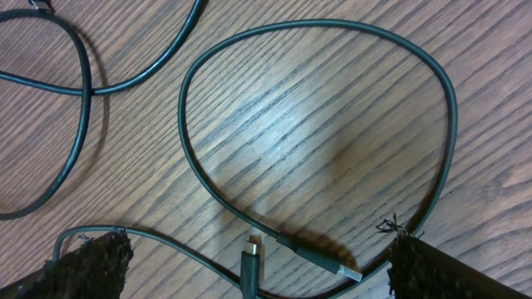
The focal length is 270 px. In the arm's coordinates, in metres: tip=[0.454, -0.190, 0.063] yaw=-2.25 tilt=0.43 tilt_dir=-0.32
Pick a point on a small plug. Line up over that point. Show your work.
Small plug: pixel (250, 262)
Where the gripper would land: (281, 203)
Error right in the picture ≈ -0.017 m
Error up in the picture ≈ -0.032 m
Picture right, in the arm's axes = (cos(yaw), sin(yaw)) = (cos(-2.25), sin(-2.25)) = (-0.628, -0.778)
Picture up, in the arm's axes = (-sin(yaw), cos(yaw)) = (0.778, -0.628)
Move = error right × picture right + error up × picture up = -0.017 × (-0.628, -0.778) + (-0.032) × (0.778, -0.628) = (-0.014, 0.033) m
Goal = tip + move = (0.454, -0.190) + (-0.014, 0.033) = (0.440, -0.157) m
Distance to move = √((-0.014)² + 0.033²) = 0.036 m
Lined up before moving (within 0.02 m)? 0.036 ≥ 0.02, so no
